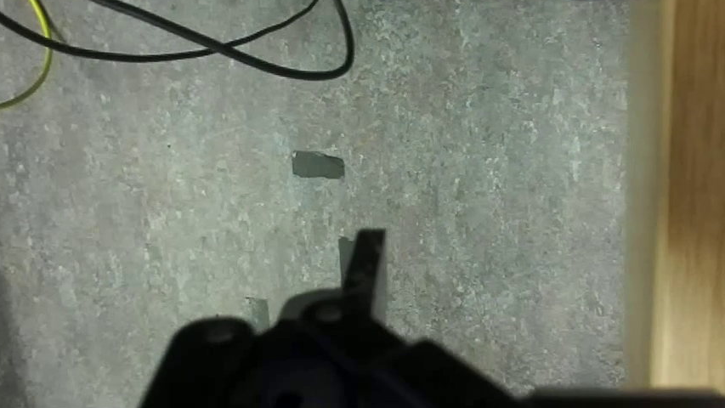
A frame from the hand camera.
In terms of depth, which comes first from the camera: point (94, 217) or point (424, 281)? Point (424, 281).
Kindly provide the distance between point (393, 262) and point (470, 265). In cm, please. 14.1 cm.
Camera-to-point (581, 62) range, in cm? 91.8 cm.
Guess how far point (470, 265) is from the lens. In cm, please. 109.5 cm.
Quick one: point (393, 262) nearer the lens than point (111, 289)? Yes.
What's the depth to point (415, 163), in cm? 106.8 cm.
